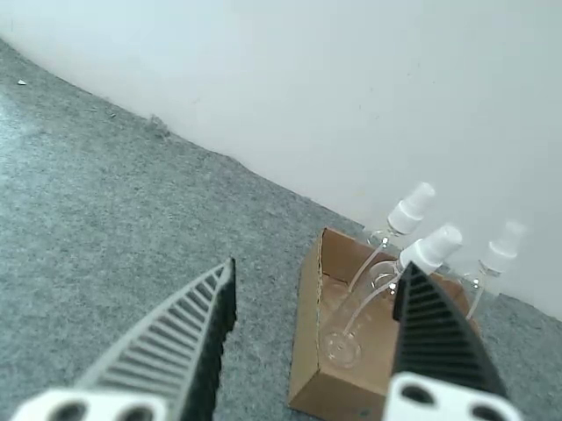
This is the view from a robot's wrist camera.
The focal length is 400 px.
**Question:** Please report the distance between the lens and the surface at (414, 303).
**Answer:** 4.2 in

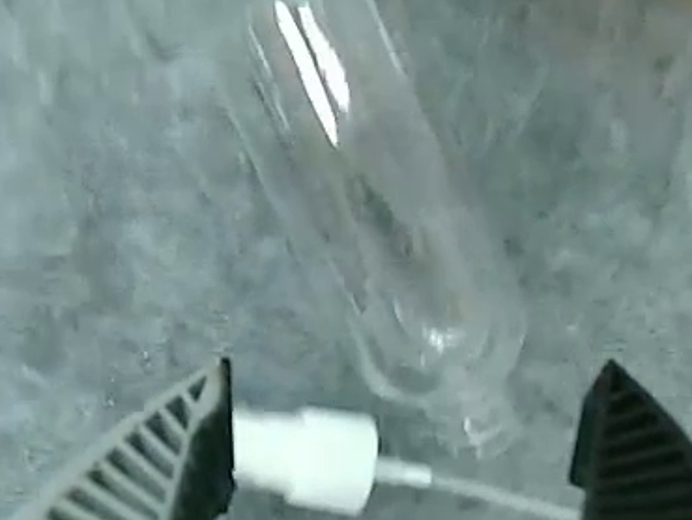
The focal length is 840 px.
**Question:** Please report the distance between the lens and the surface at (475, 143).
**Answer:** 8.7 in

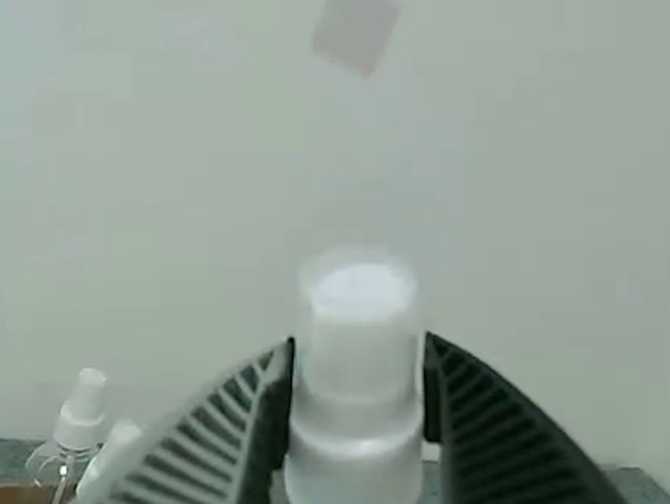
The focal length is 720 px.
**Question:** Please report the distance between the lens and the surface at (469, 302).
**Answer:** 26.9 in

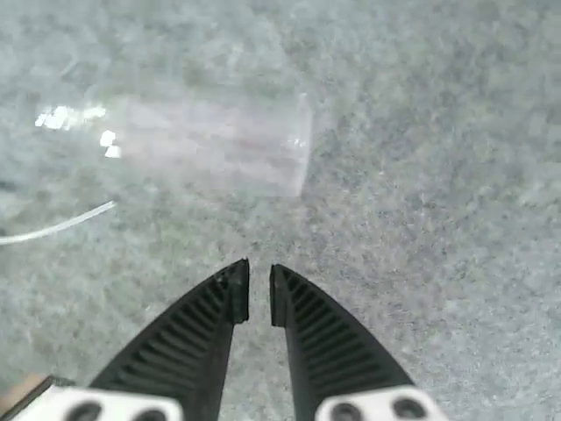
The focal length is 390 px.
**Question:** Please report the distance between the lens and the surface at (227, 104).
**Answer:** 7.6 in

